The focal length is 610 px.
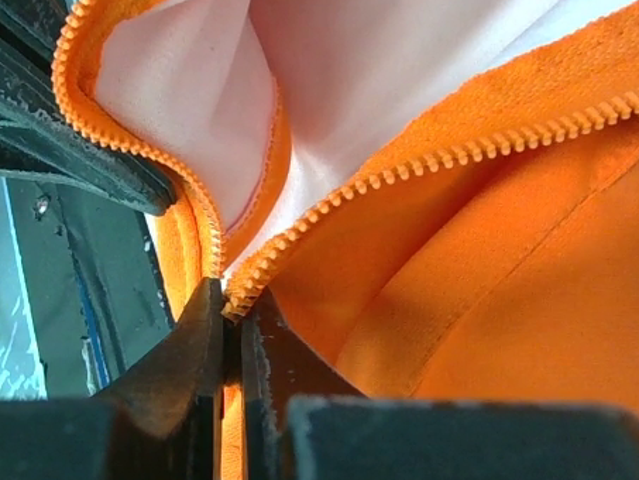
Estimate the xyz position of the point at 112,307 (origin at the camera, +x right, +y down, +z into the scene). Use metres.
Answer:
(-0.109, 0.035, 0.311)

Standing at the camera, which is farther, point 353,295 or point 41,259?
point 41,259

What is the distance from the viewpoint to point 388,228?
0.147 meters

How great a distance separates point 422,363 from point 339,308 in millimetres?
28

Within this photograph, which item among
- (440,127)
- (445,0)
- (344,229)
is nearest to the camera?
(440,127)

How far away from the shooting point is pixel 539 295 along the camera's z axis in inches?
6.09

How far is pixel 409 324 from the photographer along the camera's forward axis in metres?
0.165

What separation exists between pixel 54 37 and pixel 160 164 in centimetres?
3.6

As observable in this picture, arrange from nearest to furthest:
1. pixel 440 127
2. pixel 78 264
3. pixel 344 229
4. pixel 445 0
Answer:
1. pixel 440 127
2. pixel 344 229
3. pixel 445 0
4. pixel 78 264

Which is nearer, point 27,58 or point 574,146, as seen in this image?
point 27,58

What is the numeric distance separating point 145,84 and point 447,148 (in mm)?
61

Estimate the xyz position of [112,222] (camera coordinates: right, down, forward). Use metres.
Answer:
(-0.112, -0.009, 0.317)

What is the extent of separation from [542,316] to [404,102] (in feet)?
0.284

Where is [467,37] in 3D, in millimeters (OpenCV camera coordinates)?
(45, -63, 195)

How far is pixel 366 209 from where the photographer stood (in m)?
0.134

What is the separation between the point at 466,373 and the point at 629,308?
4.1 centimetres

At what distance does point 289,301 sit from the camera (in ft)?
0.467

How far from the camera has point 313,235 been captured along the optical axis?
127mm

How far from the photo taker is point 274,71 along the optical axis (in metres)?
0.228

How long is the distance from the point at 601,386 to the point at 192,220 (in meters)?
0.103

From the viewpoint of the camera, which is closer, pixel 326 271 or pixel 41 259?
pixel 326 271

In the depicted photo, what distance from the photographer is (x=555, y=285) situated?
153mm

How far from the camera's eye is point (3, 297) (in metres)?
0.391
